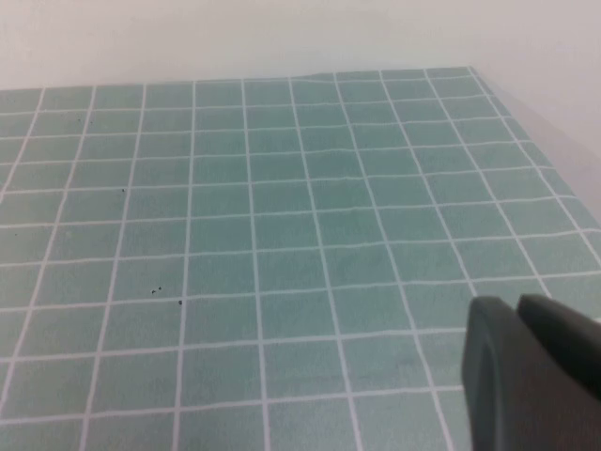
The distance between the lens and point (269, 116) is 56.0cm.
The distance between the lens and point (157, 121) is 55.0cm.
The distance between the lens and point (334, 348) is 35.2cm.
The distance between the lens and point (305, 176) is 48.7cm.
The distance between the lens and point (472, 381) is 11.4cm.
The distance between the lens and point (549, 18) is 61.7cm.
